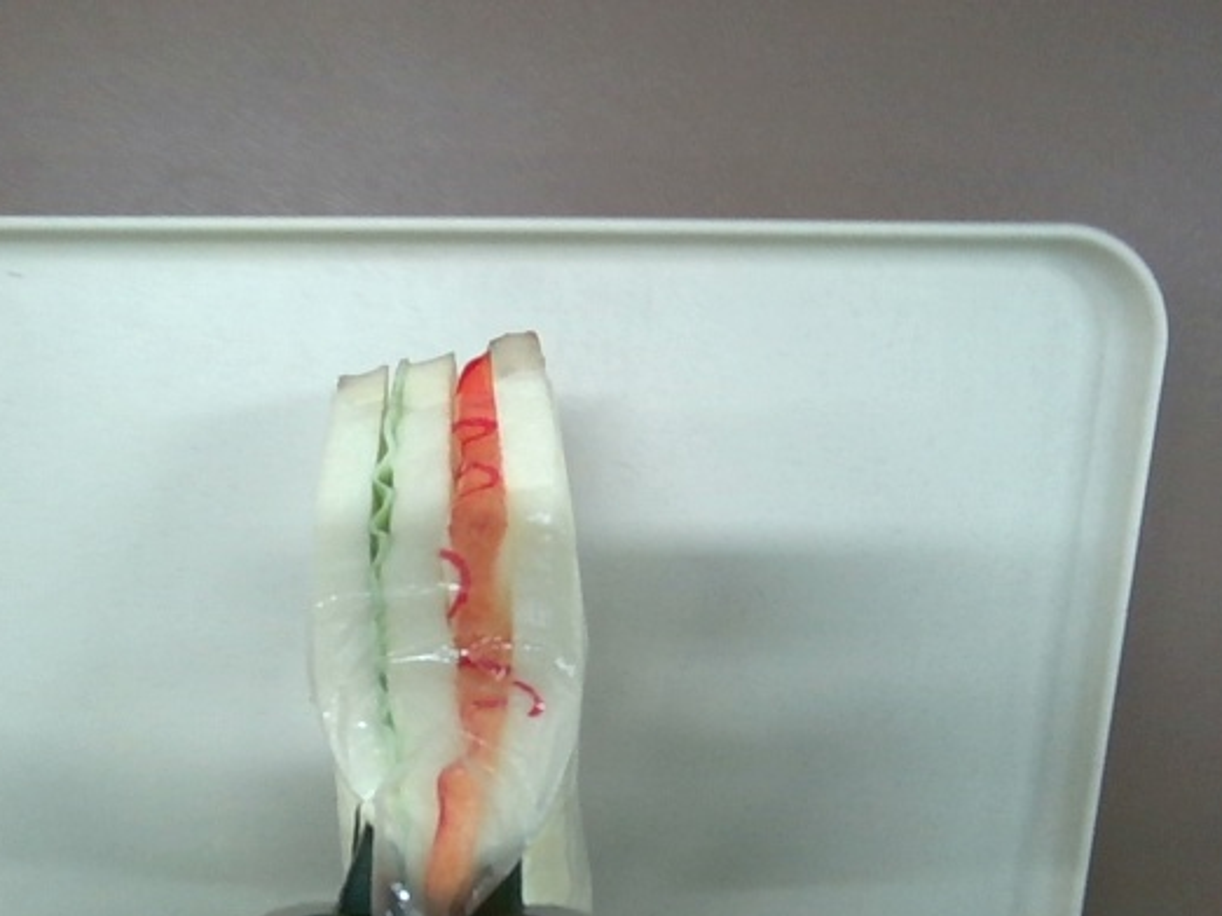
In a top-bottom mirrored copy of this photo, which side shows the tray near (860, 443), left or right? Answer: Right
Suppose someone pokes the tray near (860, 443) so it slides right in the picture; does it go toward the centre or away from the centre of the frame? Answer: Away from the centre
